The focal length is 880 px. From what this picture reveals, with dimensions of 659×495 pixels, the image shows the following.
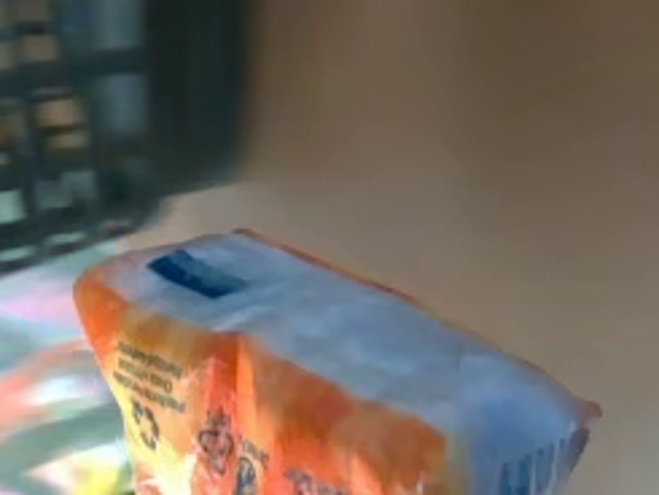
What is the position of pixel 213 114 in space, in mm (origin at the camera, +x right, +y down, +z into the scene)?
(-47, -54, 361)

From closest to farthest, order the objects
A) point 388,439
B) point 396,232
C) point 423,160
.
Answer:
1. point 388,439
2. point 423,160
3. point 396,232

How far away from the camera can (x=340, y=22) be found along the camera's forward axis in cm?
25.7

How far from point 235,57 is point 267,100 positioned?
35 millimetres

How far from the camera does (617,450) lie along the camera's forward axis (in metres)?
0.178

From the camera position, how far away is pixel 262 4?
1.009 feet

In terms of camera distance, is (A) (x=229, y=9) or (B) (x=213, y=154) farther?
(B) (x=213, y=154)

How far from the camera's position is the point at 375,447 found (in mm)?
69

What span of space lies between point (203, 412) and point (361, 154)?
18.2 centimetres

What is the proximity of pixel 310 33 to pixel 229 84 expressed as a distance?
0.084m

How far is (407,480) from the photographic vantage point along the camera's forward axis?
0.066m

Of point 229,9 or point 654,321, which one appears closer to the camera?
point 654,321

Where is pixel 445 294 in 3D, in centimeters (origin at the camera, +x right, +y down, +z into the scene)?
(3.0, 1.3, 23.0)

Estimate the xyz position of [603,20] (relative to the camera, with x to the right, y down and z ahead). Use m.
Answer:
(0.050, -0.041, 0.161)

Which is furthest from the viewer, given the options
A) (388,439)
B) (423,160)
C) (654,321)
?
(423,160)

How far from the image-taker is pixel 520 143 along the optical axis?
19.0 centimetres

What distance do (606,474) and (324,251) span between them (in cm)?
14.0

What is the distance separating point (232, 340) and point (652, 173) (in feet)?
0.327

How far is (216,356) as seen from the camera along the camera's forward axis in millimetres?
86

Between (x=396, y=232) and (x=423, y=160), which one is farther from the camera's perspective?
(x=396, y=232)

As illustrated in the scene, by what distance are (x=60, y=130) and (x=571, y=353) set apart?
21.3cm

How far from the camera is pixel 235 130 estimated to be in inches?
14.24

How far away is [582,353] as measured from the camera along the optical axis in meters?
0.183
